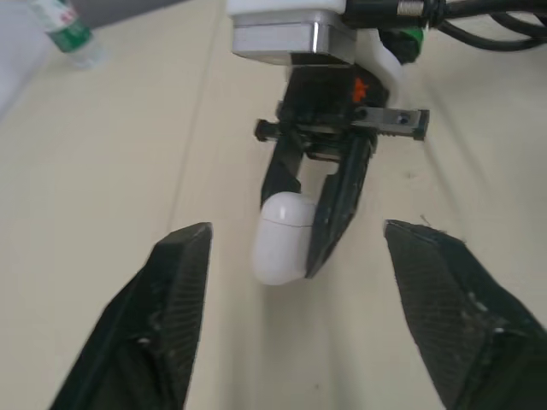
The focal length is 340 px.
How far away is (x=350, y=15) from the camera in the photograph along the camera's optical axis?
11.9cm

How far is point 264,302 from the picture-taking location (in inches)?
9.97

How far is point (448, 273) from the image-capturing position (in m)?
0.068

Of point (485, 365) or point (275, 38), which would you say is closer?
point (485, 365)

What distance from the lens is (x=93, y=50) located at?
589 millimetres

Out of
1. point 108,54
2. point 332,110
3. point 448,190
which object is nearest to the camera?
point 332,110

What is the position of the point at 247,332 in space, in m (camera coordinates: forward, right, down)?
(0.244, -0.019, 0.094)

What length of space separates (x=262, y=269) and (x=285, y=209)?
0.030 m

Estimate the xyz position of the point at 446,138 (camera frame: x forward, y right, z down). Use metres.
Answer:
(0.298, 0.154, -0.058)

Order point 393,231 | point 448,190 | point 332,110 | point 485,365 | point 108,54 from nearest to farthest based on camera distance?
1. point 485,365
2. point 393,231
3. point 332,110
4. point 448,190
5. point 108,54

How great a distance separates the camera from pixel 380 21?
0.122 m

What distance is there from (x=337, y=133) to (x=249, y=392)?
17.4cm

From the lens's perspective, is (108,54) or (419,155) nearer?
(419,155)

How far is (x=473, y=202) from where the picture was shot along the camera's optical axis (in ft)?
0.840

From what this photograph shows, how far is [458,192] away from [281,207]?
0.590 ft

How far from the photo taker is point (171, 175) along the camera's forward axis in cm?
37.8

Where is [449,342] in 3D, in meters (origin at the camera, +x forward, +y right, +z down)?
(0.067, 0.036, 0.028)

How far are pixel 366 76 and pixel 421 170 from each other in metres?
0.140

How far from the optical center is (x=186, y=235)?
87 mm

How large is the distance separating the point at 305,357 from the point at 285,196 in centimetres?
12.4

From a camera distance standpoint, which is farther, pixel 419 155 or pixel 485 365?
pixel 419 155

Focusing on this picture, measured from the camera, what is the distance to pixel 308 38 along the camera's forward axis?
0.118 m

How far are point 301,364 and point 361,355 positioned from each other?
0.040m
